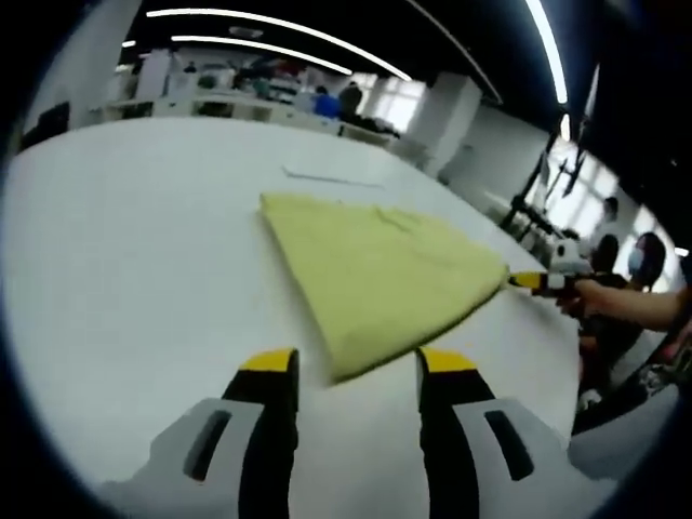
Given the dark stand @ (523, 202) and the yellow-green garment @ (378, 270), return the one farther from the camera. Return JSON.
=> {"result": "dark stand"}
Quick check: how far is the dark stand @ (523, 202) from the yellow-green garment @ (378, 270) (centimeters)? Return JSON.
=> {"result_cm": 92.6}
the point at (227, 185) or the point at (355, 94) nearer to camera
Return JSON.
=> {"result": "point at (227, 185)"}
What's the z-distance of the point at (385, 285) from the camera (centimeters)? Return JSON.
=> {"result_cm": 21.3}
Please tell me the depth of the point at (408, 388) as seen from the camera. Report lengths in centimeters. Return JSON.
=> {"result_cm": 13.8}
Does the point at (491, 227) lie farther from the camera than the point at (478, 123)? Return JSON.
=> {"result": false}
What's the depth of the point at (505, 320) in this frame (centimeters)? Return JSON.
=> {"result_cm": 25.1}
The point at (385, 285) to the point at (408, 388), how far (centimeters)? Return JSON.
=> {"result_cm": 9.9}
